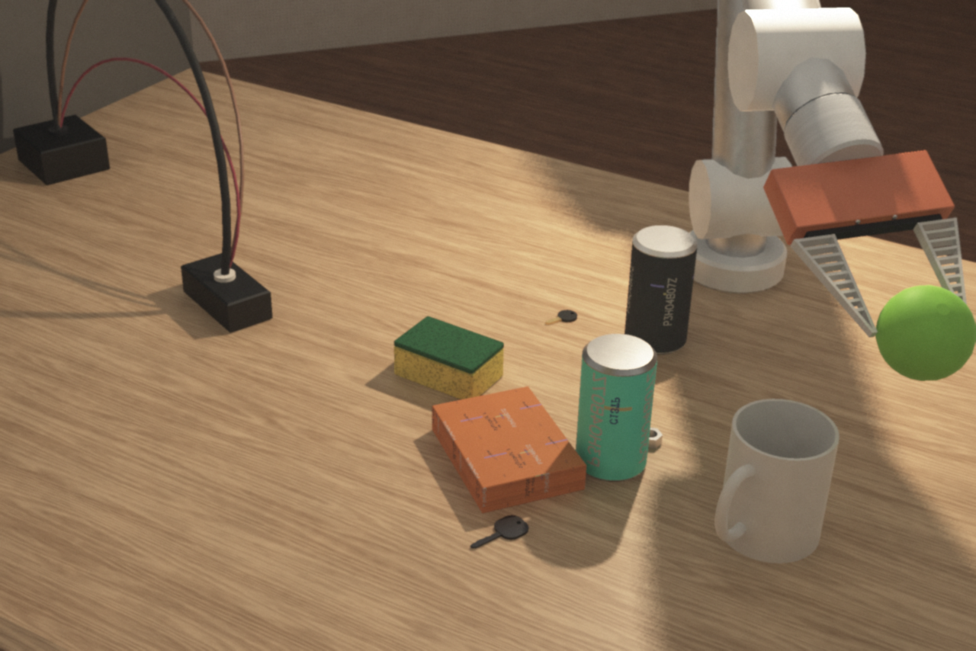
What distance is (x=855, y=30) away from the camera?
1175mm

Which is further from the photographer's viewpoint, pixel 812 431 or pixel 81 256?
pixel 81 256

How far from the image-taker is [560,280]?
1524mm

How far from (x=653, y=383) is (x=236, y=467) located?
0.39 metres

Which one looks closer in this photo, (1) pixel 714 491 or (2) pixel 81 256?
(1) pixel 714 491

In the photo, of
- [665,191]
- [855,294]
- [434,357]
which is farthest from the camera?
[665,191]

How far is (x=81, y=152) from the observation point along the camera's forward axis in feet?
5.63

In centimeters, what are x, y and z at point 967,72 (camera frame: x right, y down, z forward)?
(139.3, -73.7, 387.4)

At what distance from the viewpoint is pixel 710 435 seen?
1271 mm

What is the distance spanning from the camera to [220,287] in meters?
1.42

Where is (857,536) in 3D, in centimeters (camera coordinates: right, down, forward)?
(31.9, 18.2, 115.0)

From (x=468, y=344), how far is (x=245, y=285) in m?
0.27

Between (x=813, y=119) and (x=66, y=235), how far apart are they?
906 mm

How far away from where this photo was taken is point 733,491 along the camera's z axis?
42.04 inches

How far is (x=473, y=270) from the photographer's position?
60.62 inches

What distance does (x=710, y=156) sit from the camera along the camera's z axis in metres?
3.32

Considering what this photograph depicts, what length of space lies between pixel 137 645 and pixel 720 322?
2.358 ft
